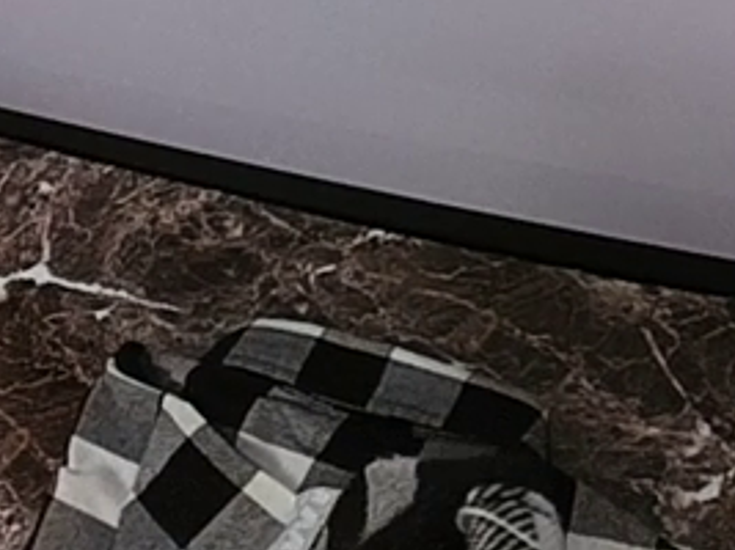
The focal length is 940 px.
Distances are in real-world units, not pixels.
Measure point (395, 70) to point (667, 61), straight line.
About 13.7 cm.
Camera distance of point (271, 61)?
About 48.7 cm.
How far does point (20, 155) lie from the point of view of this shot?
About 60.1 cm.
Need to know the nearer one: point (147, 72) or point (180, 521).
Point (180, 521).
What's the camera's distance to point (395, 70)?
About 45.5 cm.
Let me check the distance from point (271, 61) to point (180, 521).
About 23.6 cm.
